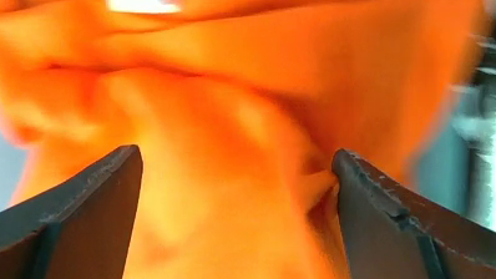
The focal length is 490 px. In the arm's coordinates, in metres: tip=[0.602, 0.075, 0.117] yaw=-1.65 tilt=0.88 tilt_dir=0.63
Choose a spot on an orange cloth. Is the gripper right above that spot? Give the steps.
Orange cloth: pixel (310, 45)
Spot straight below the gripper: (312, 125)
Error right in the picture ≈ -0.002 m
Error up in the picture ≈ 0.030 m
Picture right, in the arm's axes = (cos(yaw), sin(yaw)) = (cos(-1.65), sin(-1.65)) = (-0.079, -0.997)
Picture up, in the arm's axes = (-sin(yaw), cos(yaw)) = (0.997, -0.079)
Move = error right × picture right + error up × picture up = -0.002 × (-0.079, -0.997) + 0.030 × (0.997, -0.079) = (0.030, 0.000) m
Target = tip + move = (0.602, 0.075) + (0.030, 0.000) = (0.632, 0.075) m
Length of the move = √(0.030² + 0.000²) = 0.030 m
Lined up (within 0.02 m)? 0.030 ≥ 0.02, so no
